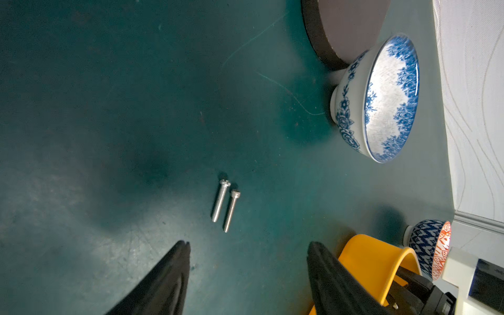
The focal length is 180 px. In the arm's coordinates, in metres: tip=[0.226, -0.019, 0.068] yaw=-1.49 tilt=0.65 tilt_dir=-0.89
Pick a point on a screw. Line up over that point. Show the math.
Screw: pixel (235, 194)
Going straight down, the gripper lands at: (213, 212)
Error right in the image ≈ 0.019 m
Error up in the image ≈ 0.012 m
Image right, in the arm's axes = (cos(yaw), sin(yaw)) = (cos(-1.49), sin(-1.49)) = (0.081, -0.997)
Image up, in the arm's axes = (-sin(yaw), cos(yaw)) = (0.997, 0.081)
Move = error right * image right + error up * image up = 0.019 * (0.081, -0.997) + 0.012 * (0.997, 0.081) = (0.014, -0.018) m
Goal = tip + move = (0.226, -0.019) + (0.014, -0.018) = (0.240, -0.037) m
Length of the move = sqrt(0.014^2 + (-0.018)^2) = 0.023 m
Already lined up (within 0.02 m)? 0.023 >= 0.02, so no
